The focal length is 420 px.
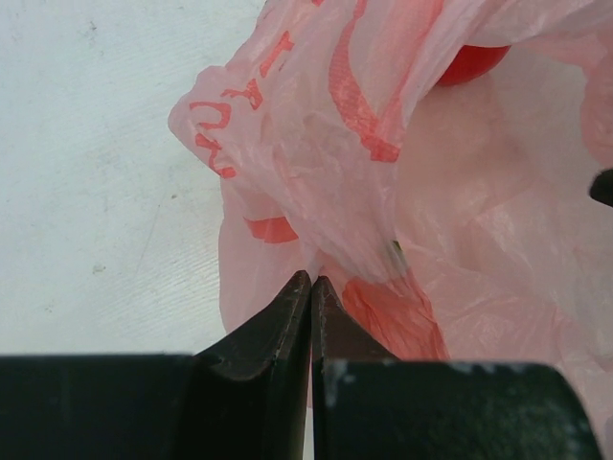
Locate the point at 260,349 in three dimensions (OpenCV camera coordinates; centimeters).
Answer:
(-0.9, 2.3, 8.1)

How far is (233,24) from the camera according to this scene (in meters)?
0.321

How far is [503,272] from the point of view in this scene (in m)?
0.290

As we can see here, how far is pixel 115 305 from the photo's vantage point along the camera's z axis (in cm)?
28.9

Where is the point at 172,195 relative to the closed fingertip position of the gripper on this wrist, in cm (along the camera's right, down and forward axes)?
(-9.7, -4.3, 15.1)

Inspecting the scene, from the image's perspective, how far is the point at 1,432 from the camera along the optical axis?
0.030 metres

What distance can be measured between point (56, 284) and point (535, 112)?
0.370 meters

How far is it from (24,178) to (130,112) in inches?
3.43

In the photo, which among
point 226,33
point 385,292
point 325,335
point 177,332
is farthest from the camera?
point 226,33

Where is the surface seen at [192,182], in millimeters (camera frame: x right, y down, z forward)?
(-81, -34, 302)

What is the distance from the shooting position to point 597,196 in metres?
0.168

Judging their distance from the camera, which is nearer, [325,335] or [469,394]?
[469,394]

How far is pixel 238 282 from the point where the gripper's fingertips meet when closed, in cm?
15.2

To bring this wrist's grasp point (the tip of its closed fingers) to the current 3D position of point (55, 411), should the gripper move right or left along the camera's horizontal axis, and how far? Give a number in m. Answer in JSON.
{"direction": "left", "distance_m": 0.021}

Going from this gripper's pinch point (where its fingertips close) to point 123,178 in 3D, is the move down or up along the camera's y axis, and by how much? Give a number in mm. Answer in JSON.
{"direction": "up", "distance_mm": 55}

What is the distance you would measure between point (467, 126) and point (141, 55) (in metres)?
0.251

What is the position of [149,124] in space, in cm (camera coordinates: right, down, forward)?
(-11.4, -7.7, 30.8)

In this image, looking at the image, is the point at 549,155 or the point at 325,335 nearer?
the point at 325,335

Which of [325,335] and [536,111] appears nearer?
[325,335]

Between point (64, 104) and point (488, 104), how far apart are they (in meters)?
0.313

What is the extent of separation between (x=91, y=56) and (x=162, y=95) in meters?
0.062

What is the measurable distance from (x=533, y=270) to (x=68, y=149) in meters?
0.347

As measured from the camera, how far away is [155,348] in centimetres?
28.6

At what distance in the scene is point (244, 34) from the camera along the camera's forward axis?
31.8 cm

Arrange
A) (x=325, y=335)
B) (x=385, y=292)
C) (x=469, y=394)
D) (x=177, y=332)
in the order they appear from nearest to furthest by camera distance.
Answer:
1. (x=469, y=394)
2. (x=325, y=335)
3. (x=385, y=292)
4. (x=177, y=332)

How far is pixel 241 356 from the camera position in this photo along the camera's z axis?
0.077 meters

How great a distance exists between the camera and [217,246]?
0.296 meters
